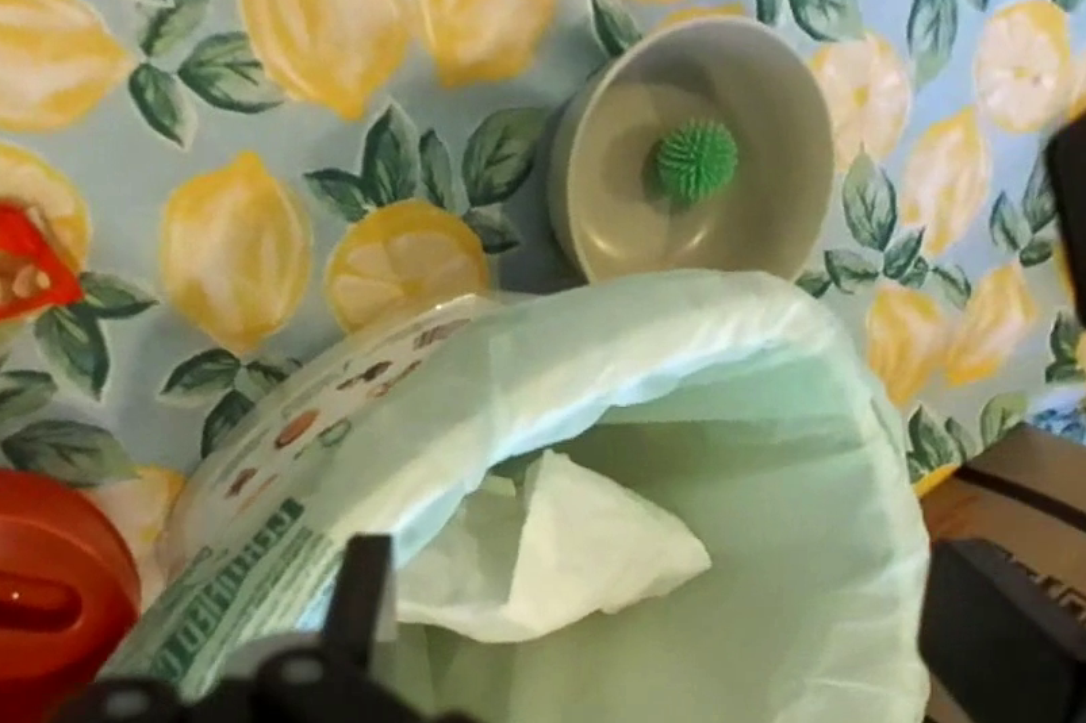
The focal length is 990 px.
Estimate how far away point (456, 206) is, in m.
0.476
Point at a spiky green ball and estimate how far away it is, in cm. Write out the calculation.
Location: (697, 161)
Endpoints: (652, 184), (734, 139)
Span in the image = sqrt((734 - 652)^2 + (184 - 139)^2) = 94 px
Actual span ≈ 4.4 cm
Depth = focal length * actual span / span in the image = 990 * 4.4 / 94 = 46.3 cm
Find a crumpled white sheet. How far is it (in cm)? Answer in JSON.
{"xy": [584, 556], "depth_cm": 36.2}
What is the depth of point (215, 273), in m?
0.444
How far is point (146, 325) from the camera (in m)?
0.439
